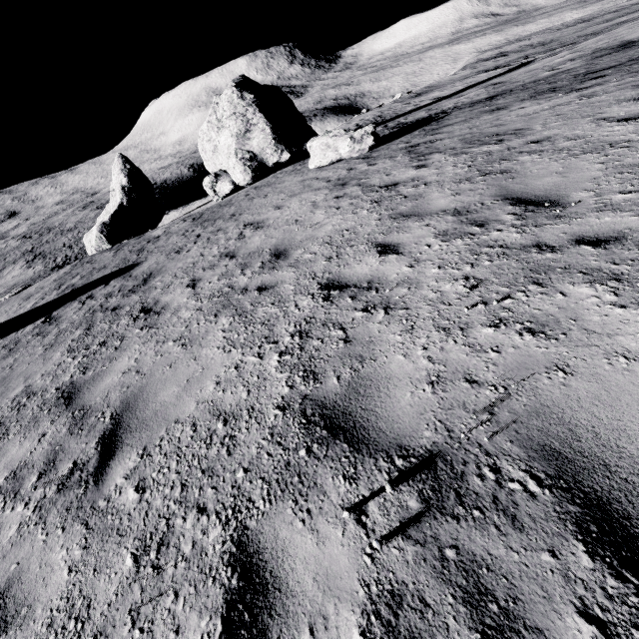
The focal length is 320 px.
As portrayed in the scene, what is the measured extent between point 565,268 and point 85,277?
13.3 m

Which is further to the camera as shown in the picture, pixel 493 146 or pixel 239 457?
pixel 493 146

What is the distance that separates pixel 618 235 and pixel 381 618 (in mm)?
3770

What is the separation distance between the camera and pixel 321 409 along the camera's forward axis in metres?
2.67

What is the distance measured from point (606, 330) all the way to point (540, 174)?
3.62 meters

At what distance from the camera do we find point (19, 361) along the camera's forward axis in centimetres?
639

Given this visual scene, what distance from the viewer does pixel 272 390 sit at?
10.1 feet

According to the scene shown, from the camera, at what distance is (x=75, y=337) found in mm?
6438

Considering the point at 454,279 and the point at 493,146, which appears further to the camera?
the point at 493,146

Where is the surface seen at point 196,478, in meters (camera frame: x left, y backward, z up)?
(0.99, -2.57, -1.28)

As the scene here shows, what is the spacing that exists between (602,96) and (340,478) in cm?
962

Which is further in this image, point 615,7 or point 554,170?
point 615,7

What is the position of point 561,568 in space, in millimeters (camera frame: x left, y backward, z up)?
(-1106, -1459, -1138)

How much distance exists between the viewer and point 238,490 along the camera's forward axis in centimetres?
235

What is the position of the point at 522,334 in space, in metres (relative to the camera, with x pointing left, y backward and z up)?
(-1.62, -2.55, -0.12)

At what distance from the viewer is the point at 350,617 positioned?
157cm

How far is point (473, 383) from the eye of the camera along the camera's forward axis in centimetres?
237

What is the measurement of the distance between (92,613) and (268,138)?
21.4 m

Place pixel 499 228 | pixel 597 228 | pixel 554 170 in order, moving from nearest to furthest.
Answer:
pixel 597 228 → pixel 499 228 → pixel 554 170

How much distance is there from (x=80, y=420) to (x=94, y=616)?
2.49 metres

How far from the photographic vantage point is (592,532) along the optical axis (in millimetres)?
1520

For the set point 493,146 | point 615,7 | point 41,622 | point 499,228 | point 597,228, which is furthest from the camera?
point 615,7

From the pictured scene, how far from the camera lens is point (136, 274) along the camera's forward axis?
29.7 feet
